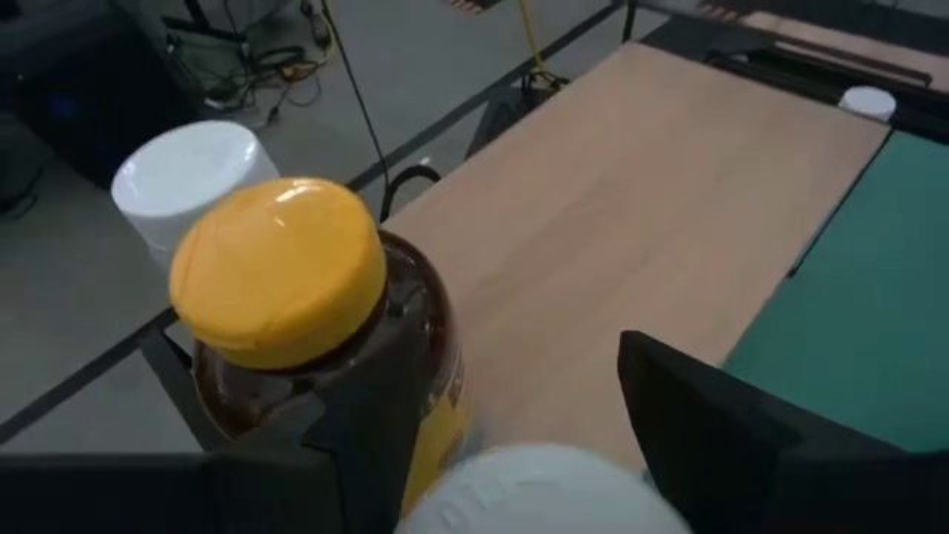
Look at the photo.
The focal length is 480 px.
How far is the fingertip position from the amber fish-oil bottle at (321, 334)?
about 4.4 cm

